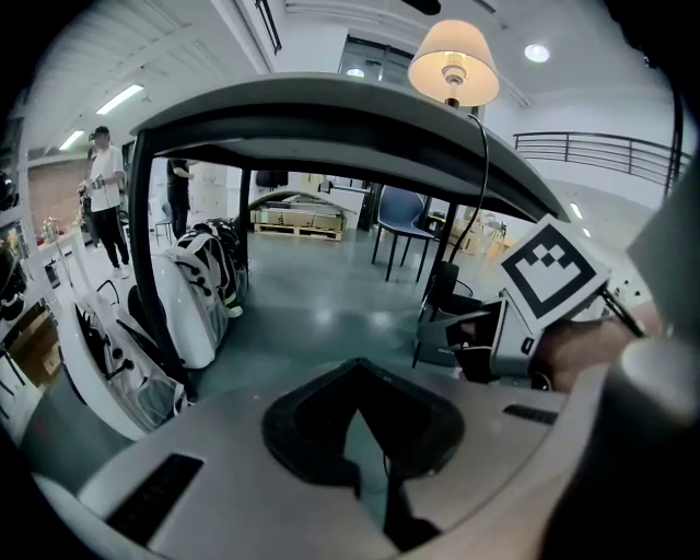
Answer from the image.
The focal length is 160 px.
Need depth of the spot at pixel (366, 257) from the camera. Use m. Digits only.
1.75
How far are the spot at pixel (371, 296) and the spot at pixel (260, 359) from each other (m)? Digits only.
0.74
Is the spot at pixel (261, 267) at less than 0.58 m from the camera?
no
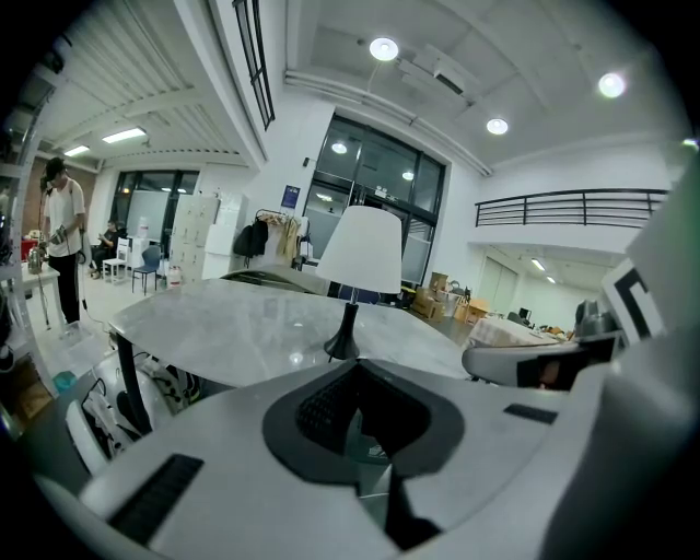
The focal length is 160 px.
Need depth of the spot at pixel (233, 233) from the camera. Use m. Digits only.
2.44
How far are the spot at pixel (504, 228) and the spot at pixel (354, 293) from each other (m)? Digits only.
5.14
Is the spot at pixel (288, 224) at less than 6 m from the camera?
yes
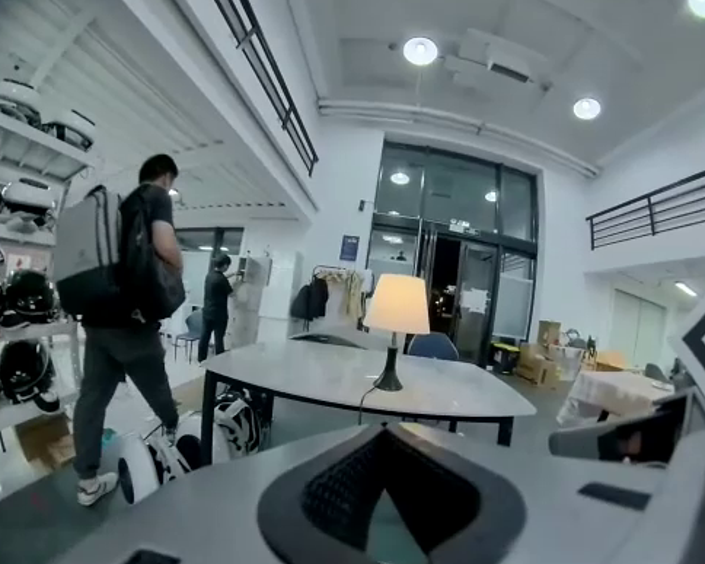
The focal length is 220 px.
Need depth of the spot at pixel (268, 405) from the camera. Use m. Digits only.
1.21
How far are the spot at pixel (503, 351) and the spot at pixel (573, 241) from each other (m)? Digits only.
2.83
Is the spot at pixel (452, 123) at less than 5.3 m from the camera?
yes
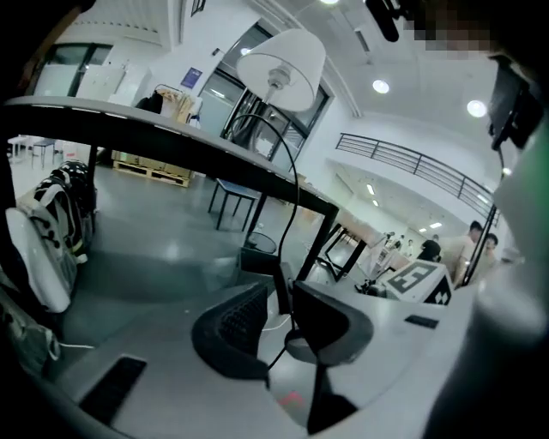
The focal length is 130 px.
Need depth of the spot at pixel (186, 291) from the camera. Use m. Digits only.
0.55
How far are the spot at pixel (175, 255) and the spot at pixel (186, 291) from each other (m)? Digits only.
0.29
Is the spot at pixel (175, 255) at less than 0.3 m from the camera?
no
